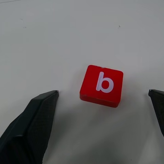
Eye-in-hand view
Given 50 mm, is pixel (109, 145) nearer the camera than that? (Y/N)
Answer:
N.
Given 50 mm, is pixel (122, 122) nearer the camera than that? (Y/N)
Answer:
N.
Given 47 mm, is pixel (55, 97) nearer the camera than that? (Y/N)
Answer:
N.
